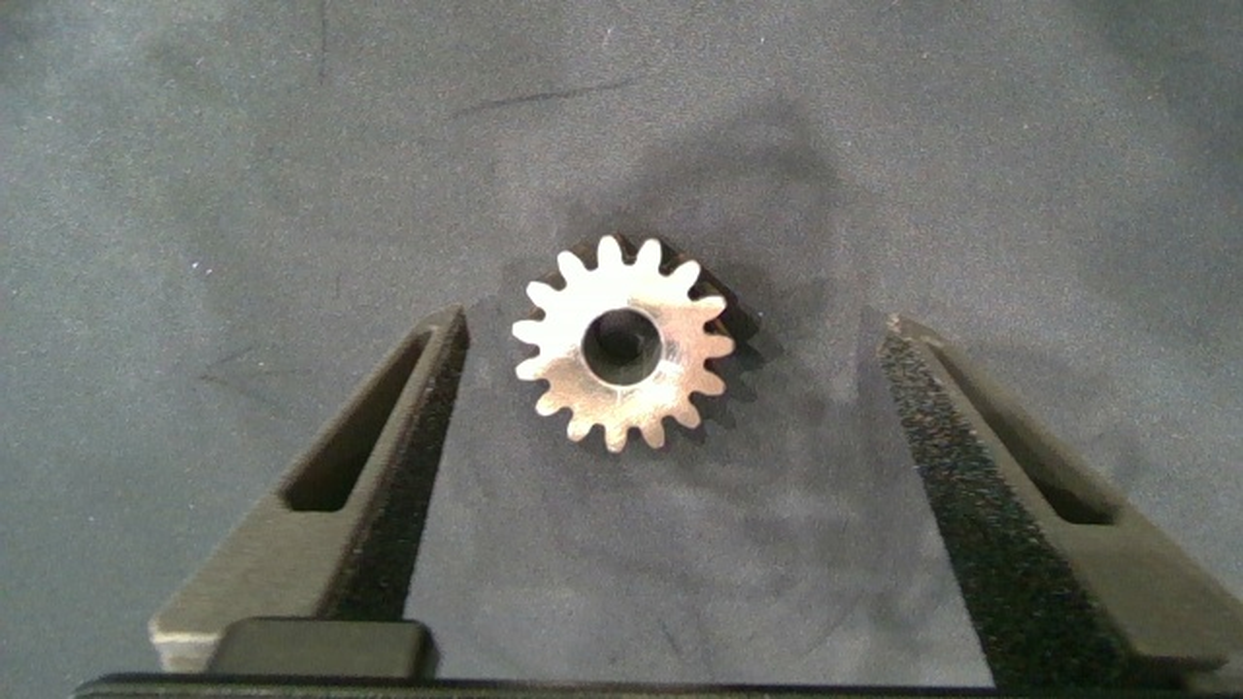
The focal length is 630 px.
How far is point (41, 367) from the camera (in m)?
0.149
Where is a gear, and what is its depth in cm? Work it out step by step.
Pixel: (624, 340)
Endpoints: (614, 237), (631, 426)
Size in pixels = √((631 - 614)² + (426 - 237)²) = 190 px
Actual size ≈ 3.6 cm
Depth = focal length · actual size / size in pixels = 630 · 3.6 / 190 = 11.9 cm
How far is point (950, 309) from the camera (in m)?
0.141
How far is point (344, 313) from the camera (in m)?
0.144
